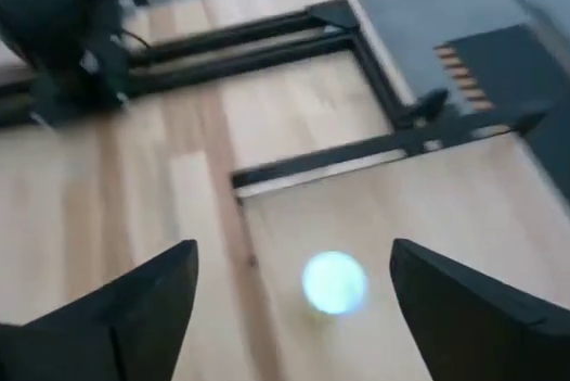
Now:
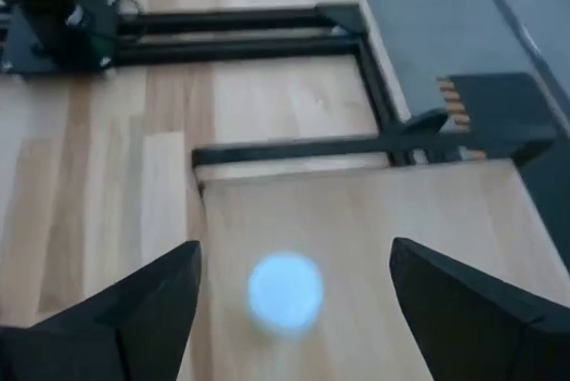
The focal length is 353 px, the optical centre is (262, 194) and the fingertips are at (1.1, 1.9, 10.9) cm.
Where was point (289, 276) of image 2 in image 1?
[336, 273]
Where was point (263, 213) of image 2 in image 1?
[299, 218]
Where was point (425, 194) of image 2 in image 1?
[438, 181]
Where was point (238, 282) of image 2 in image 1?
[292, 283]
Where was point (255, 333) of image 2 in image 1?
[313, 326]
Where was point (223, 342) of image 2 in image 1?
[287, 337]
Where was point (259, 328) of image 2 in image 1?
[317, 321]
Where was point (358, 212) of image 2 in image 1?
[381, 205]
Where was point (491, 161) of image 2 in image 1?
[494, 138]
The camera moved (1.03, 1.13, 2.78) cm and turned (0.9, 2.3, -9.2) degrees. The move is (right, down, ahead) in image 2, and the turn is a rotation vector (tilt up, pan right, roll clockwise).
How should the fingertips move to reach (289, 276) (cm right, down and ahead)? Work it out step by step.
In image 1: (336, 273)
Lens distortion: small
Without the rotation = (336, 273) rotated by (-0.9, -2.3, 9.2) degrees = (308, 288)
Parallax in x = 308 - 289 = 19 px
Pixels from centre = 308 - 262 = 46 px
Depth = (focal length * move right - pixels from centre * move ahead) / parallax = (353 * 1.03 - 46 * 2.78) / 19 = (363.59 - 127.88) / 19 = 235.71 / 19 = 12.4 cm
Right of the camera = (x - centre x) * depth / focal length = (289 - 262) * 12.4 / 353 = 0.9 cm
Down from the camera = (y - centre y) * depth / focal length = (276 - 194) * 12.4 / 353 = 2.9 cm
From the fingertips = (right, down, depth) - fingertips = (0.9, 2.9, 12.4) - (1.1, 1.9, 10.9) = (-0.2, 1.0, 1.5) cm
Would the fingertips close on that exact spot? maybe
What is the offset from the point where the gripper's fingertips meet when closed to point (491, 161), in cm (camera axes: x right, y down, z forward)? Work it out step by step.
In image 1: (494, 138)
Lens distortion: small
Without the rotation = (494, 138) rotated by (-0.9, -2.3, 9.2) degrees = (479, 181)
Parallax in y = 181 - 161 = 20 px
Pixels from centre = 181 - 194 = -13 px
Depth = (focal length * move down - pixels from centre * move ahead) / parallax = (353 * 1.13 - (-13) * 2.78) / 20 = (398.89 - (-36.14)) / 20 = 435.03 / 20 = 21.8 cm
Right of the camera: about 14.3 cm
Down from the camera: about -2.1 cm
From the fingertips = (right, down, depth) - fingertips = (14.3, -2.1, 21.8) - (1.1, 1.9, 10.9) = (13.2, -4.0, 10.9) cm
Would the fingertips close on that exact spot? no
